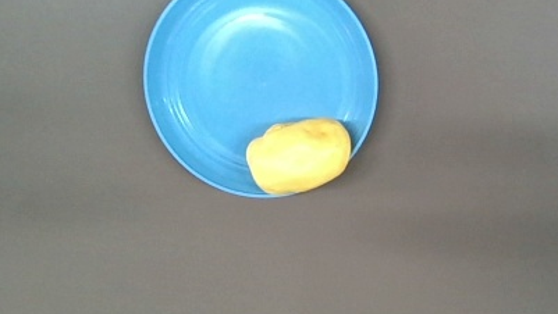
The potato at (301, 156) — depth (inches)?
17.5 inches

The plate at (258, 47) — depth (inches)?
18.6 inches

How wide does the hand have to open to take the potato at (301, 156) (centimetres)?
5.7 centimetres

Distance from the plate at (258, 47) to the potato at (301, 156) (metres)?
0.107 metres

